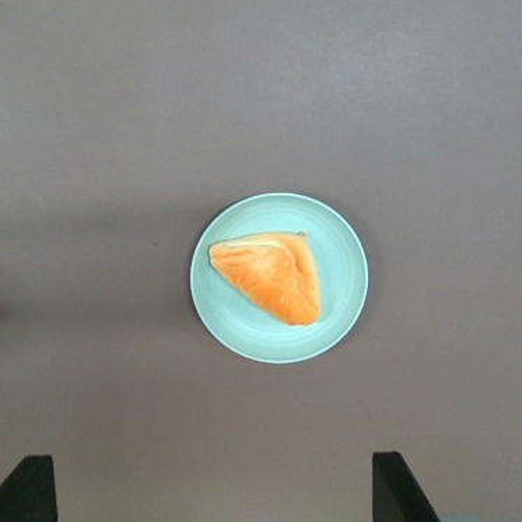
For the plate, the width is 7.9 inches.
